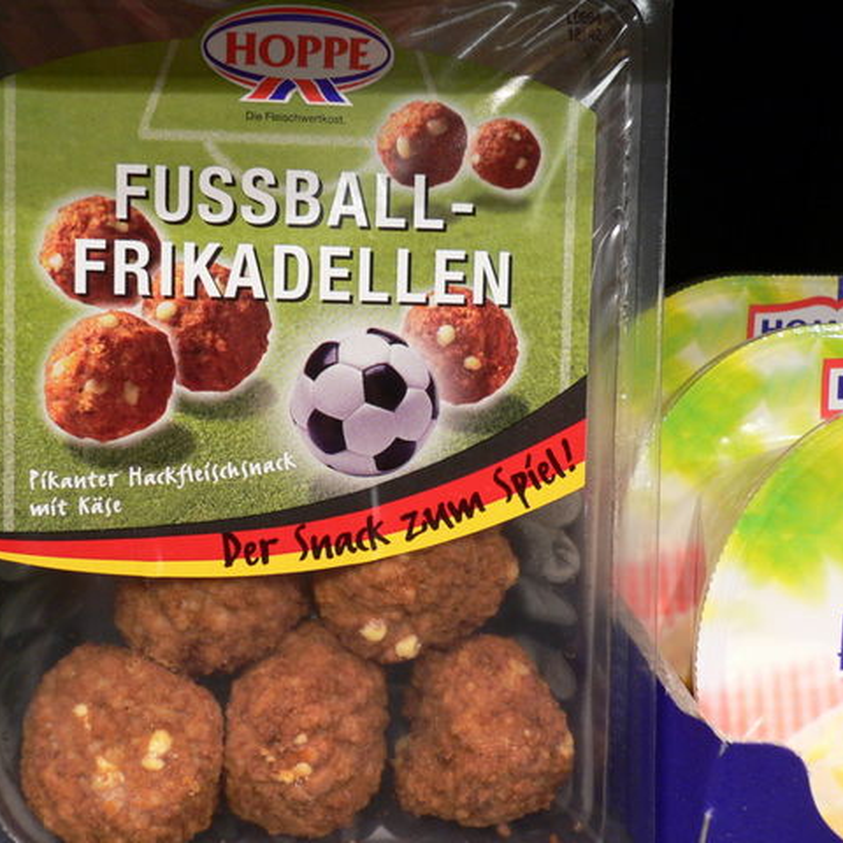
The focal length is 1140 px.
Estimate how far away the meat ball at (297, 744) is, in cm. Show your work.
Opposite edges: (309, 623), (309, 838)
Physical span ~ 4.8 cm
Apparent span = 838 - 623 = 215 px
Depth = focal length * physical span / apparent span = 1140 * 4.8 / 215 = 25.5 cm
